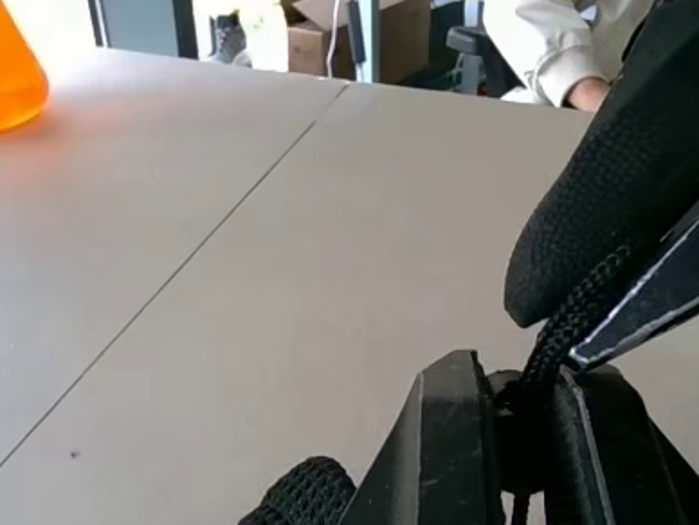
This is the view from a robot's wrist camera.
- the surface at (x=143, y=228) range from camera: 382 millimeters
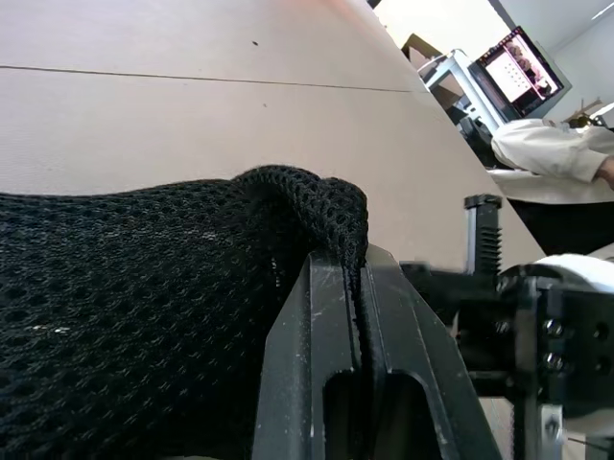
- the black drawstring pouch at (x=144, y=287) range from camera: 83 millimeters
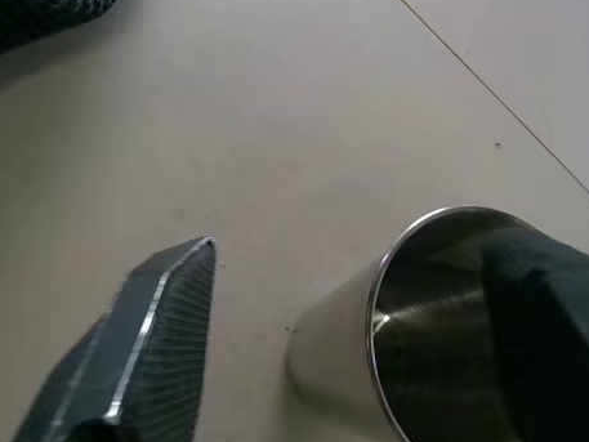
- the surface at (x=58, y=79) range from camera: 173 millimeters
